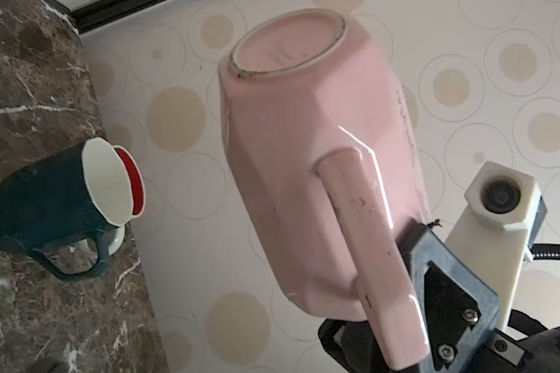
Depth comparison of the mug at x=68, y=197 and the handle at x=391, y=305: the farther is the mug.
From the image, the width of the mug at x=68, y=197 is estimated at 4.0 inches.
